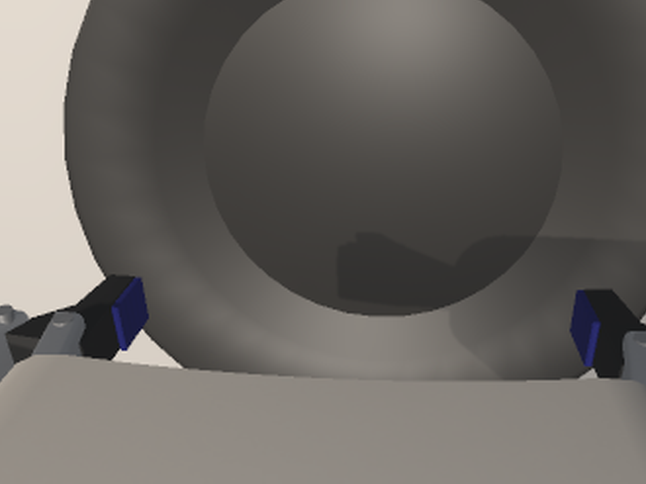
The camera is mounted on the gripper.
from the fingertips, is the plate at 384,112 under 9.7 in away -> Yep
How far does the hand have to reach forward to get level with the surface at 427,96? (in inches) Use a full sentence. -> In the pointing direction, the distance still to close between the jaws and the surface at 427,96 is 3.9 in.
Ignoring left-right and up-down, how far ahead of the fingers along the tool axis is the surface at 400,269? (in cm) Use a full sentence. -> Depth-wise, along the approach, the surface at 400,269 lies in front of the fingers by 10.0 cm.
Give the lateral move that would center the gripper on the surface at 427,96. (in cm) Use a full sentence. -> With respect to the gripper tips, the lateral displacement of the surface at 427,96 is 1.9 cm to the right.
